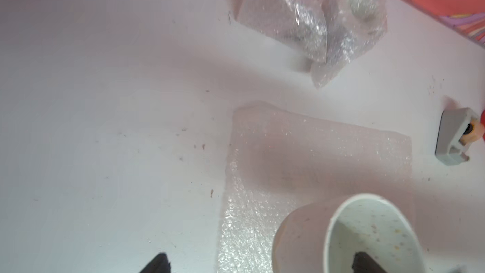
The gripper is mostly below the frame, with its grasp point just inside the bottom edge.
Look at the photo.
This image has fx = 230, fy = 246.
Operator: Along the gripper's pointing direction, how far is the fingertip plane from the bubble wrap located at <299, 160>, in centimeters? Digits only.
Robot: 26.1
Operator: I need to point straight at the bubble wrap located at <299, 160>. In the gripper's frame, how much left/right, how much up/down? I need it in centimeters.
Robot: right by 6.6; down by 11.5
